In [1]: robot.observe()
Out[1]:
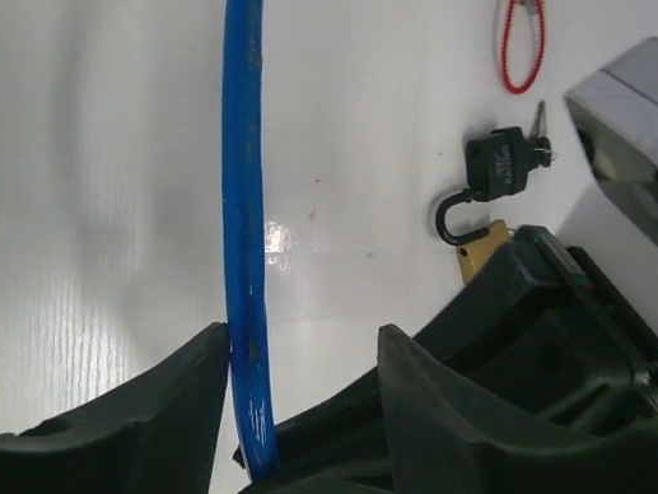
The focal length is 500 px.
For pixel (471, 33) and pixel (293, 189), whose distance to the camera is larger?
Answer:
pixel (471, 33)
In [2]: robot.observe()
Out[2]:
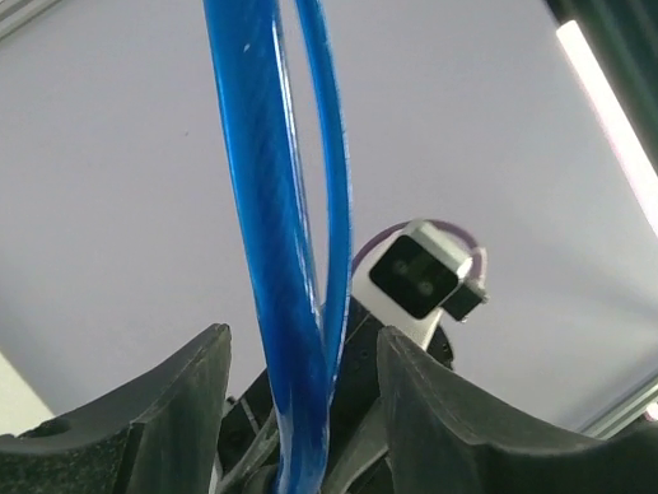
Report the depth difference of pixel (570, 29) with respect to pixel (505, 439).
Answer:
2326 mm
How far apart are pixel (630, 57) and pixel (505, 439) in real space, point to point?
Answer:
2620 mm
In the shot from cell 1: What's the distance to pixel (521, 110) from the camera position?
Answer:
462 mm
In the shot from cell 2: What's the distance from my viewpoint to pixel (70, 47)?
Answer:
688 mm
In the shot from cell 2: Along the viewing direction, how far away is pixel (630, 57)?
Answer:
2193 mm
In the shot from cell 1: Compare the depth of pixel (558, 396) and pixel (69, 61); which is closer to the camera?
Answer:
pixel (558, 396)
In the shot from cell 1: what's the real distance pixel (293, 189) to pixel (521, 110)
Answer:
253 mm
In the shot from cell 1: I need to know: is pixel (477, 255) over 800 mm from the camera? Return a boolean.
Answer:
false
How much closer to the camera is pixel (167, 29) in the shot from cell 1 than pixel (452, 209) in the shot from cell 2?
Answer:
501 mm
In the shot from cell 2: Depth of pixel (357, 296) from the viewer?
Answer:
262 mm
